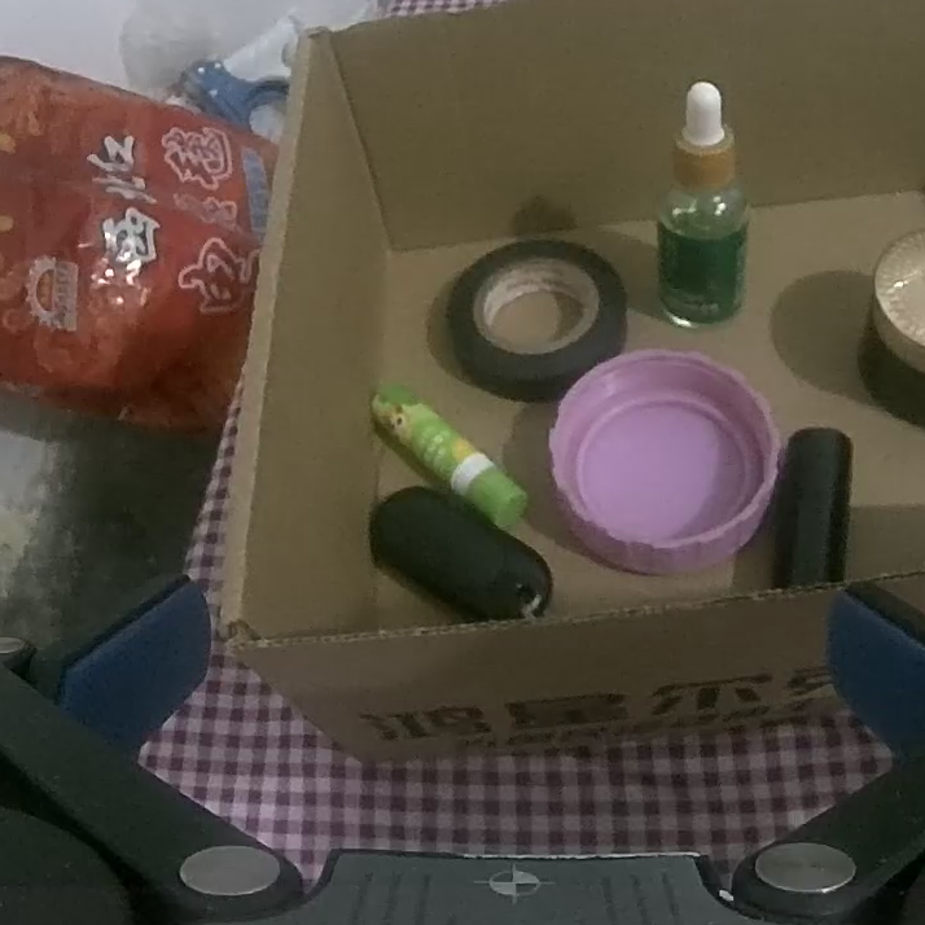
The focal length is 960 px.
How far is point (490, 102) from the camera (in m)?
0.322
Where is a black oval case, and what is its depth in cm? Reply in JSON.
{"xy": [459, 551], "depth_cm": 27.4}
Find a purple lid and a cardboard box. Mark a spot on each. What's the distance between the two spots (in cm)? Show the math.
Purple lid: at (666, 460), depth ≈ 29.6 cm
Cardboard box: at (308, 337), depth ≈ 25.1 cm
Offset in the image plane ≈ 10.9 cm
Depth offset = 29.6 - 25.1 = 4.5 cm
Total distance = √(offset in the image plane² + depth offset²) = √(10.9² + 4.5²) = 11.8 cm
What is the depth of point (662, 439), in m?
0.300
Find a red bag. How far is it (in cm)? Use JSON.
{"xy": [101, 259], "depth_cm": 67.0}
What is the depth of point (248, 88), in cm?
97.2
